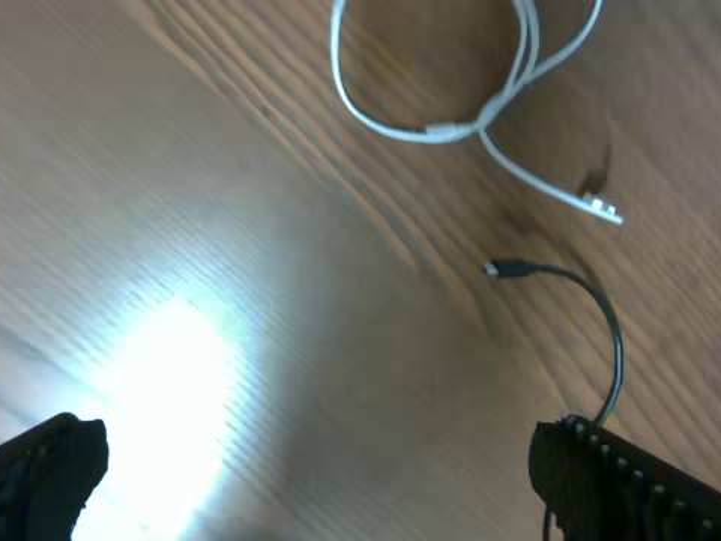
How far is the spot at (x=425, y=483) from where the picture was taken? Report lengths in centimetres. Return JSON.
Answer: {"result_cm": 33.1}
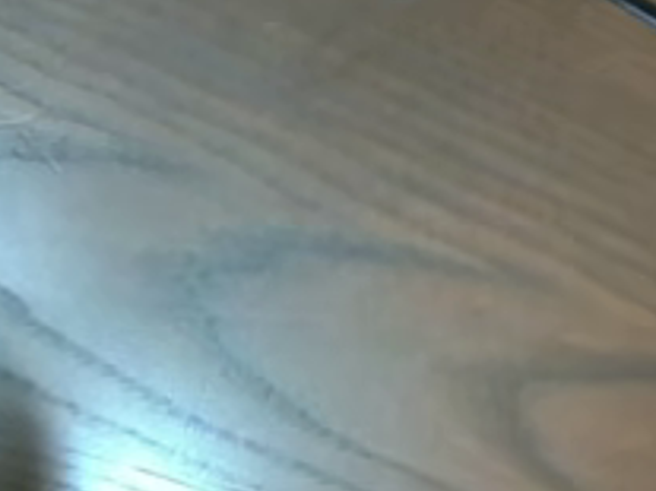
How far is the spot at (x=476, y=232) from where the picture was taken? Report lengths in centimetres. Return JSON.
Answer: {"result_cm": 33.2}
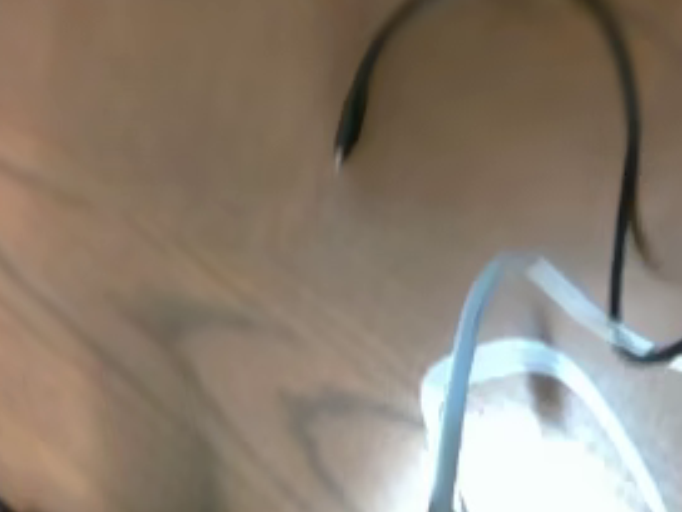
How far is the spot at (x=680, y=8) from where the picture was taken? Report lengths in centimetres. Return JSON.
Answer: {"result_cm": 31.7}
